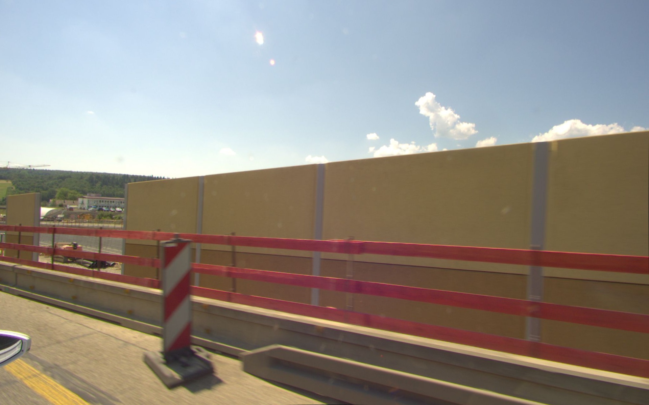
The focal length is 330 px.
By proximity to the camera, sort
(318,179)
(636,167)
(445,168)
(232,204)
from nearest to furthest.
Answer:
1. (636,167)
2. (445,168)
3. (318,179)
4. (232,204)

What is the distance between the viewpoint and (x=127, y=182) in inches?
558

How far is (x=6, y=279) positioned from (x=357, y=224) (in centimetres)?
740

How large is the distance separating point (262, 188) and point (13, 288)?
588 cm

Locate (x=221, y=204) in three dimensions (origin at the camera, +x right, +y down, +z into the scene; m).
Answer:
(-3.47, -0.14, 11.10)

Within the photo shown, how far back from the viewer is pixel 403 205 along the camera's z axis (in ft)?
25.4

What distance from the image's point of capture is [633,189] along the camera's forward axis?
18.4 feet

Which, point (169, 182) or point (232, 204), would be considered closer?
point (232, 204)

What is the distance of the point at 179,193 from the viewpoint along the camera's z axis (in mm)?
12312

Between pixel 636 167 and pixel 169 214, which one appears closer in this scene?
pixel 636 167

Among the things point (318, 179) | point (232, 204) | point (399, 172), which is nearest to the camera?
point (399, 172)

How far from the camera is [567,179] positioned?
6106 millimetres

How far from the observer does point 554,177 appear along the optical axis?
6209 millimetres

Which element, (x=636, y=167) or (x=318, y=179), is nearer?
(x=636, y=167)

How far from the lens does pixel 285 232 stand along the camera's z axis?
9.58m

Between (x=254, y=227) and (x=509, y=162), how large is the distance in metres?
7.06

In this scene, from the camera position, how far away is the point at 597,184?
5.87 m

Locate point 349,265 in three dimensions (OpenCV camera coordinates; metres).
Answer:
(0.61, 1.38, 8.43)

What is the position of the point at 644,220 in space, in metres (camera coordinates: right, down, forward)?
(5.33, 0.19, 5.54)

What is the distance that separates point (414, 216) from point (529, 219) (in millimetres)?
2233

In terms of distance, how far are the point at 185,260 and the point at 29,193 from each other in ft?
78.8

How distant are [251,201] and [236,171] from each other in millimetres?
1181

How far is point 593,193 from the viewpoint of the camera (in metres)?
5.89
